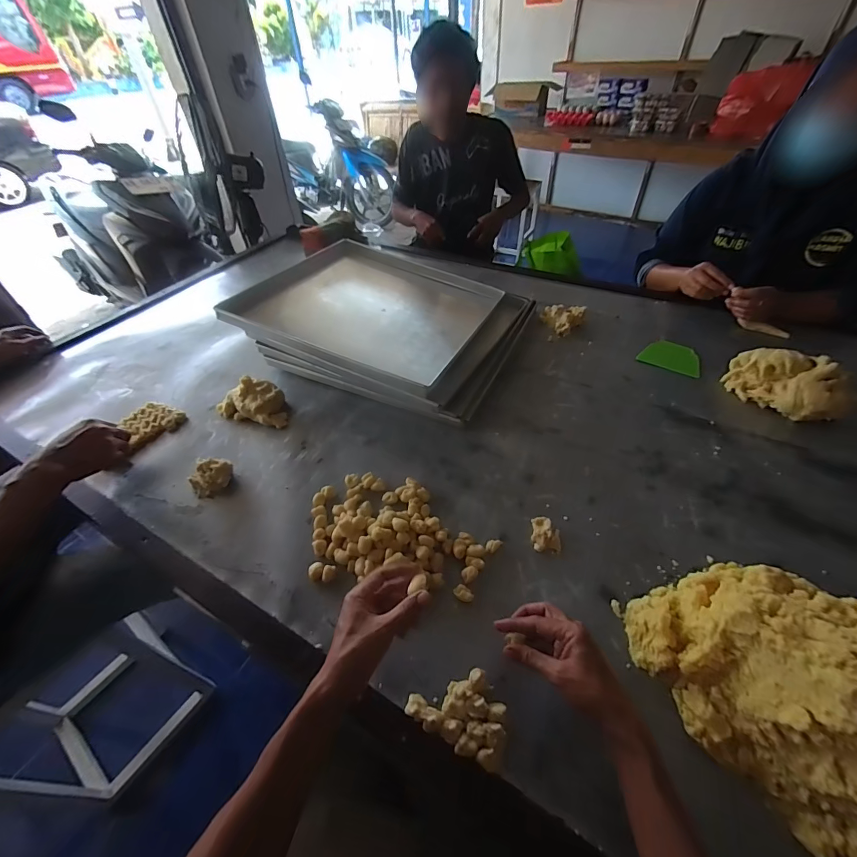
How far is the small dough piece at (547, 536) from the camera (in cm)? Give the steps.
Edges: (545, 516), (545, 552)
True span ≈ 5.3 cm
Span in the image = 552 − 516 = 36 px
Focal length ≈ 390 px
Distance from the camera = focal length × true span / span in the image = 390 × 5.3 / 36 = 57.4 cm
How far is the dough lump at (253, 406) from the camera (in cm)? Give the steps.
Edges: (216, 406), (289, 420)
True span ≈ 15.2 cm
Span in the image = √((289 − 216)² + (420 − 406)²) = 74 px
Distance from the camera = focal length × true span / span in the image = 390 × 15.2 / 74 = 80.1 cm
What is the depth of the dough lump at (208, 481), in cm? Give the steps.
Edges: (188, 479), (233, 479)
True span ≈ 7.7 cm
Span in the image = 233 − 188 = 45 px
Distance from the camera = focal length × true span / span in the image = 390 × 7.7 / 45 = 66.7 cm
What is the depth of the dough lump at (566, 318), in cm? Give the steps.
Edges: (539, 315), (585, 315)
True span ≈ 11.5 cm
Span in the image = 585 − 539 = 46 px
Distance from the camera = focal length × true span / span in the image = 390 × 11.5 / 46 = 97.5 cm
